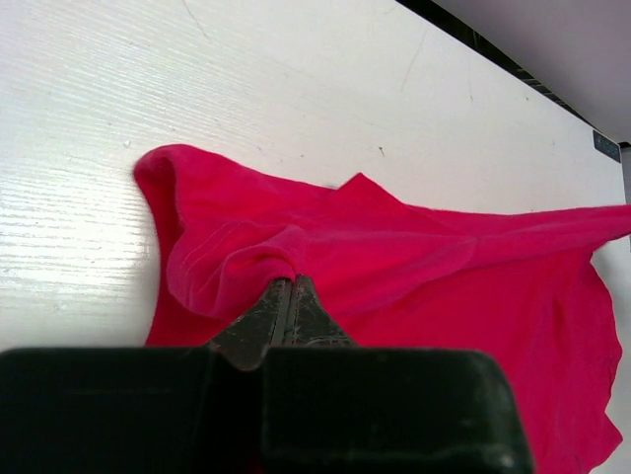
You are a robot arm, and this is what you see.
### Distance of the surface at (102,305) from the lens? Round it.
22 centimeters.

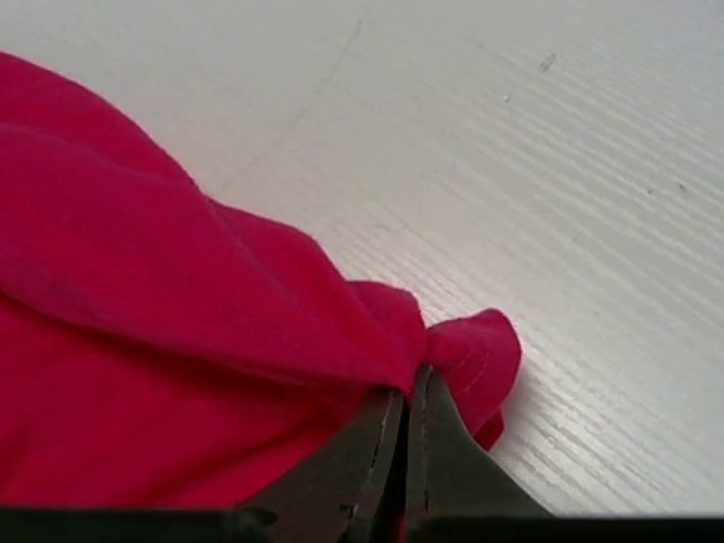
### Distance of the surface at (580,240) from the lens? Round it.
22 centimeters.

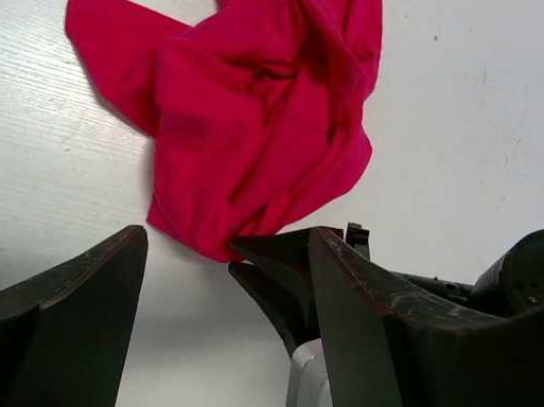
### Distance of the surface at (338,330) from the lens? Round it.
11 centimeters.

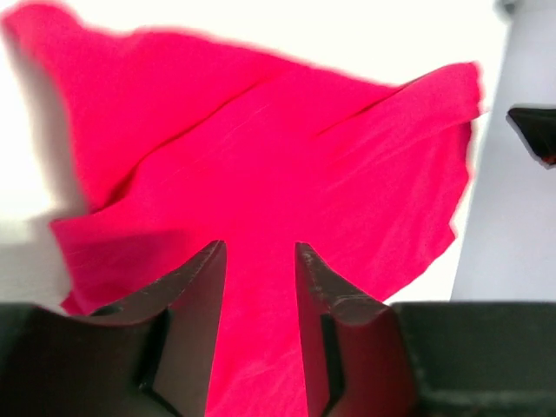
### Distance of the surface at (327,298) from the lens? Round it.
9 centimeters.

